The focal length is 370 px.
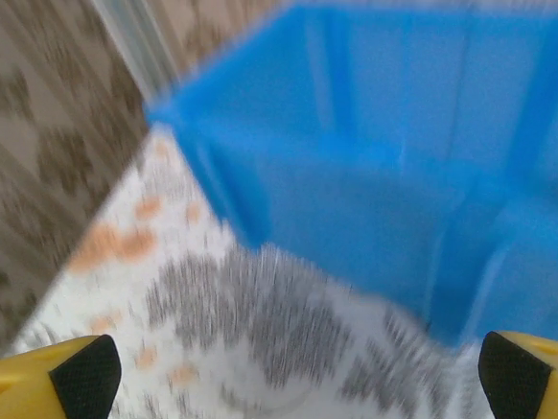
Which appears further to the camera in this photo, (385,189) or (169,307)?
(169,307)

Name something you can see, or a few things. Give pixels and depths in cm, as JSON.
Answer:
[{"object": "blue container", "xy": [412, 176], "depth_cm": 13.3}]

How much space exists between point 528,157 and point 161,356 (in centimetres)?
26.5

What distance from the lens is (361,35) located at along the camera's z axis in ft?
0.83

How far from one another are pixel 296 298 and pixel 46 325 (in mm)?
179

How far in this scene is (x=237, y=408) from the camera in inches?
7.78

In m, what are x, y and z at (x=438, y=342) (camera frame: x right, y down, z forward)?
(0.086, 0.072, 0.196)

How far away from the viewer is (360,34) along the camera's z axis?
0.829 ft

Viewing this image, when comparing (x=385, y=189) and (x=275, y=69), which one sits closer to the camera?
(x=385, y=189)

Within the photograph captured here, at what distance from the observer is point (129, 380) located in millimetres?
223

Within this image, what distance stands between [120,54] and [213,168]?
1.103ft

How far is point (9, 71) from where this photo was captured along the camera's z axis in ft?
1.07

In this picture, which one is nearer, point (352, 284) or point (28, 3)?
point (352, 284)

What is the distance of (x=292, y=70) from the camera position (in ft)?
0.88

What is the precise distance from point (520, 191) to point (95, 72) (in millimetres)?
428

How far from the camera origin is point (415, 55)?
238 mm

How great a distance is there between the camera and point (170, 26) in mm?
465

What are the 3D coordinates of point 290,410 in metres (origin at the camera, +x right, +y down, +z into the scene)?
(0.006, 0.105, 0.191)
